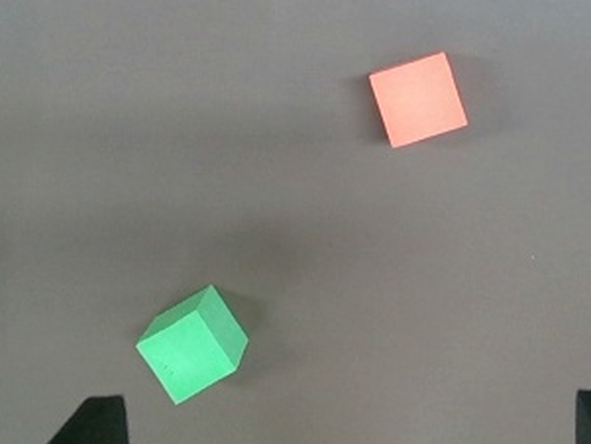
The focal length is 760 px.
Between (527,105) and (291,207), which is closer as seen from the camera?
(527,105)

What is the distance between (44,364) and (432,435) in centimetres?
35.9

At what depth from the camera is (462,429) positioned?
0.71 meters

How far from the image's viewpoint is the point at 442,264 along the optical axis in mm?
673

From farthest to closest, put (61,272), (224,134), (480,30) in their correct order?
1. (61,272)
2. (224,134)
3. (480,30)

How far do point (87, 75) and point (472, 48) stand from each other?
32.8 cm

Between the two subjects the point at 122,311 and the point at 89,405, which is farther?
the point at 122,311

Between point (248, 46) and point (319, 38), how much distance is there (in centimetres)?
6.0

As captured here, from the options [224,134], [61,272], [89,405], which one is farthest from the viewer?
[61,272]

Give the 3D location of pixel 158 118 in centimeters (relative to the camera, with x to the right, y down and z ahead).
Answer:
(-11.6, -8.9, 66.8)

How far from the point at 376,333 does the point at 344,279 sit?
0.06 m

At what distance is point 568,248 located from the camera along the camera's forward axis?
65.5 centimetres

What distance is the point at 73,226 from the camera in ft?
2.31

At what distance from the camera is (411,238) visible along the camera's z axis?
67.0cm

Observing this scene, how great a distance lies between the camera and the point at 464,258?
0.67 meters

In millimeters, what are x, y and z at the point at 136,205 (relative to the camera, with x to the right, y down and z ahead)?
(-136, -16, 690)

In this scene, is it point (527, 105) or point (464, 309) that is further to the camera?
point (464, 309)

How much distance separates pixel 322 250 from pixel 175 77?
7.72 inches

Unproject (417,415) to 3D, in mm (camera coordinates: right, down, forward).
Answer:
(113, 177, 714)

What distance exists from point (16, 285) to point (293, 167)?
27.0 cm

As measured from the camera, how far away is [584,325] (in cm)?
67.2

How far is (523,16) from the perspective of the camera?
0.61 m

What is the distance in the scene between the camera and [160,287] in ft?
2.32
